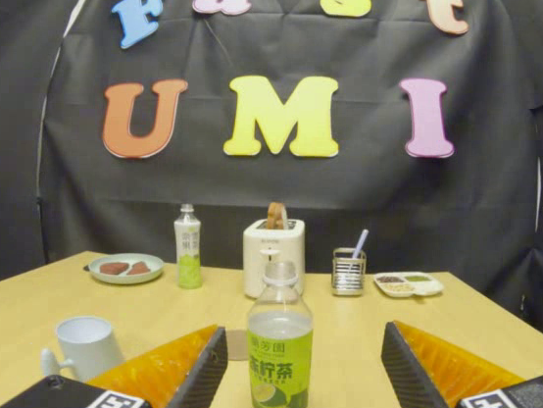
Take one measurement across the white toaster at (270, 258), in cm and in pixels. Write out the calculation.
True span: about 12.5 cm
Opposite edges: (243, 258), (304, 258)
Span in pixels = 304 - 243 = 61 px
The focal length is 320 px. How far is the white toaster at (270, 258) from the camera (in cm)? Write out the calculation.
Depth = focal length * true span / span in pixels = 320 * 12.5 / 61 = 65.6 cm
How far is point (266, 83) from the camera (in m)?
0.892
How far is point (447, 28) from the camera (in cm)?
88.0
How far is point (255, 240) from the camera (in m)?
0.623
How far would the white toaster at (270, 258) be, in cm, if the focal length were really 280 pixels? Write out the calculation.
Depth = focal length * true span / span in pixels = 280 * 12.5 / 61 = 57.4 cm
